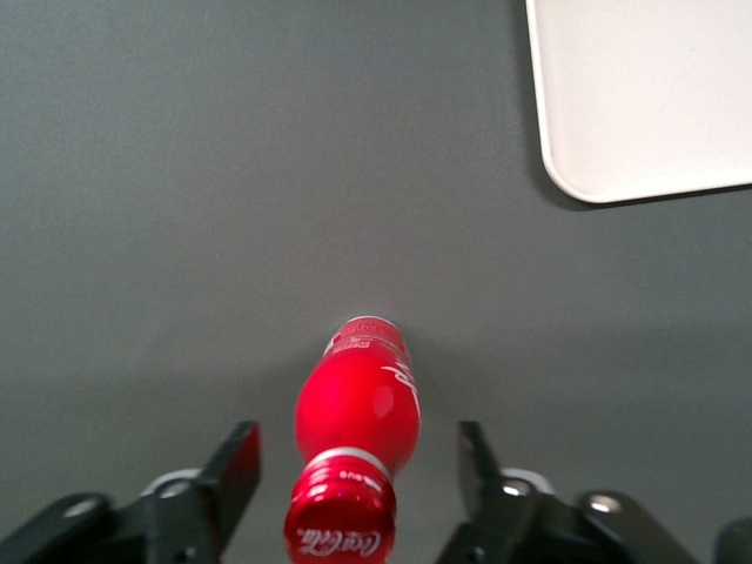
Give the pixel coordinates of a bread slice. not in this picture
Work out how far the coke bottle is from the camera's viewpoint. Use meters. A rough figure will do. 0.14
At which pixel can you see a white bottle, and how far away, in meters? not found
